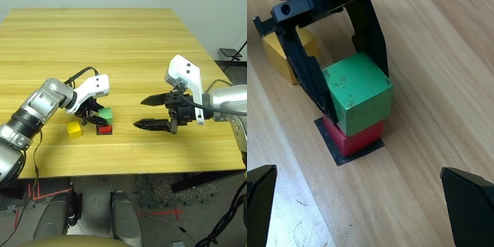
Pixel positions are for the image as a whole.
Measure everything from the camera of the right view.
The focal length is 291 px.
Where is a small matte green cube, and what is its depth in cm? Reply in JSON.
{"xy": [366, 109], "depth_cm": 20.9}
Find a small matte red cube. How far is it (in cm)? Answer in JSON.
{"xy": [358, 140], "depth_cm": 24.8}
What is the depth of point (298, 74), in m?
0.20
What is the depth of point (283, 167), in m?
0.27
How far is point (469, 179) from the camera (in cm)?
10.8
